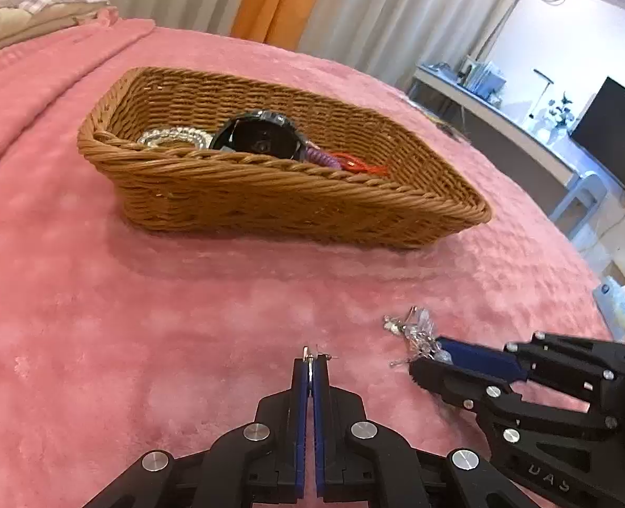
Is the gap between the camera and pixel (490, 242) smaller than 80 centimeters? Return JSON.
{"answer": true}
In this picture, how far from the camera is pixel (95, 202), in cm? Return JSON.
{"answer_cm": 16.5}
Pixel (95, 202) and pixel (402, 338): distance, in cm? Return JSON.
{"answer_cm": 20.2}
